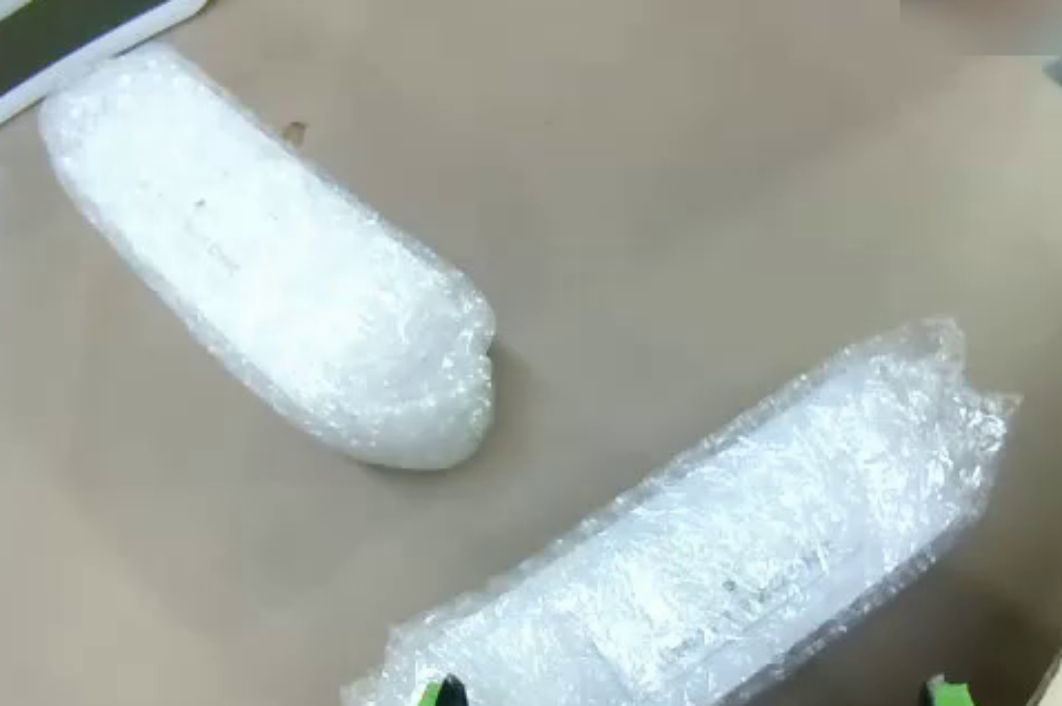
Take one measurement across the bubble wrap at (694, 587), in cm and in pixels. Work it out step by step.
Real size ≈ 5.4 cm
Opposite edges: (633, 488), (757, 688)
Size in the image = √((757 − 633)² + (688 − 488)²) = 235 px
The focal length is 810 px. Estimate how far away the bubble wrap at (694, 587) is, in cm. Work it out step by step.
Distance from the camera = focal length × real size ÷ size in the image = 810 × 5.4 ÷ 235 = 18.6 cm
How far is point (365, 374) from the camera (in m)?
0.181
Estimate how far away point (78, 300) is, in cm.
24.8
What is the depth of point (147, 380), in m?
0.246
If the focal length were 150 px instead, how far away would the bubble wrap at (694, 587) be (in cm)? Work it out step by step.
Distance from the camera = focal length × real size ÷ size in the image = 150 × 5.4 ÷ 235 = 3.4 cm
